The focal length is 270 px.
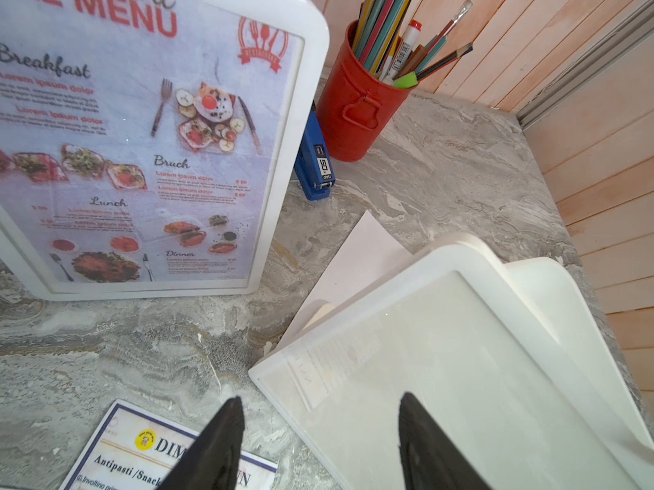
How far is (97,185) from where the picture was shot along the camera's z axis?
0.470 ft

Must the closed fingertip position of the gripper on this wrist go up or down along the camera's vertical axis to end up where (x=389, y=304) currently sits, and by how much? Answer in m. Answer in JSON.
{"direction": "up", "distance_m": 0.029}

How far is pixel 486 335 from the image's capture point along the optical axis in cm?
10.0

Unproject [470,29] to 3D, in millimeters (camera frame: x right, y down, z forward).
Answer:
(233, -330, 461)

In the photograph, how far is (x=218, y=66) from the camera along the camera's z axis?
0.117 metres

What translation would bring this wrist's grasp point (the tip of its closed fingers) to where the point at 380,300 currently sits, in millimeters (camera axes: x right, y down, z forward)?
(25, -30, 24)

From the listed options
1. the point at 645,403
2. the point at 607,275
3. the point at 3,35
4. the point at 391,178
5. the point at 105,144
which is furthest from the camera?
the point at 607,275

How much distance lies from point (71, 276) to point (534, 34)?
721 millimetres

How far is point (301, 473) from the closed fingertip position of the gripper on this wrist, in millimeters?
192

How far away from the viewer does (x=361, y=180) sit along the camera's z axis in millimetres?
378

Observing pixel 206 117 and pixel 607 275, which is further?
pixel 607 275

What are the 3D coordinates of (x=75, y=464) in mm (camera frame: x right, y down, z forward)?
(-174, 143, 182)

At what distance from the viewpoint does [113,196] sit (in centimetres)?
15.0

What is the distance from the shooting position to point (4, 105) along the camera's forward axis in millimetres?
108

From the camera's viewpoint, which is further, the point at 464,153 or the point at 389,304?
the point at 464,153

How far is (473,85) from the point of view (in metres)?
0.559

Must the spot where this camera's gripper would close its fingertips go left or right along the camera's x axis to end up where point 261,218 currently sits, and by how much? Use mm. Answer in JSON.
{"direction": "left", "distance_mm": 43}

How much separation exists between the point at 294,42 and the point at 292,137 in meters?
0.041

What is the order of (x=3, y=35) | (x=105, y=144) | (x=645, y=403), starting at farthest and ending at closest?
1. (x=645, y=403)
2. (x=105, y=144)
3. (x=3, y=35)

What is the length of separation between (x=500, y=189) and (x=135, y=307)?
0.568m

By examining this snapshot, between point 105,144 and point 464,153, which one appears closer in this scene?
point 105,144

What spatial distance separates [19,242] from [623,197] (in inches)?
32.71

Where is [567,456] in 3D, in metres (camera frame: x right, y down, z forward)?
(0.089, 0.073, 0.102)

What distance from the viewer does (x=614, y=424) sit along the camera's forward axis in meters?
0.089

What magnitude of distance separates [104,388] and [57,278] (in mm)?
84

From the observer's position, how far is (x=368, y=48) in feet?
0.960

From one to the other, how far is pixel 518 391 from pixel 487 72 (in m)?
0.616
